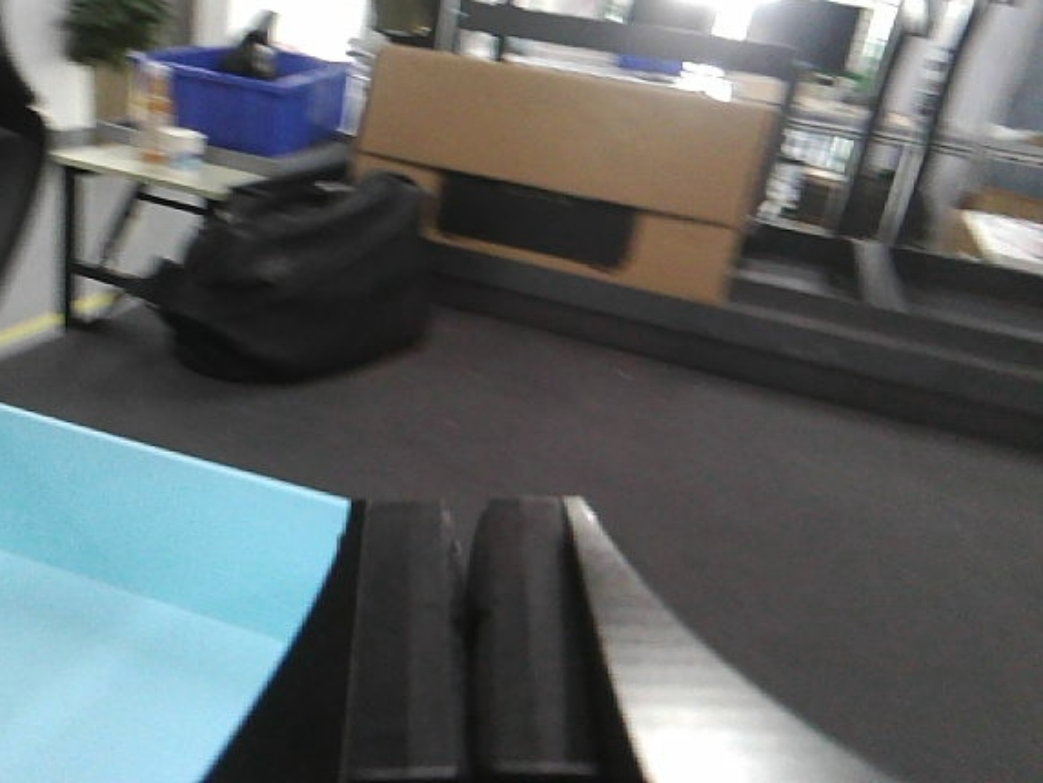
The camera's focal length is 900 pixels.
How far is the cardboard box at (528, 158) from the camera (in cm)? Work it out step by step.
Physical size: about 46.9 cm
Edge pixels: (362, 122), (752, 207)
Size in the image = sqrt((752 - 362)^2 + (207 - 122)^2) = 399 px
Distance = focal length * physical size / size in the image = 900 * 46.9 / 399 = 105.8 cm
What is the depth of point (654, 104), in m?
1.00
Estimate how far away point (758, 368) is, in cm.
100.2
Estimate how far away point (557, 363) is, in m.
1.01
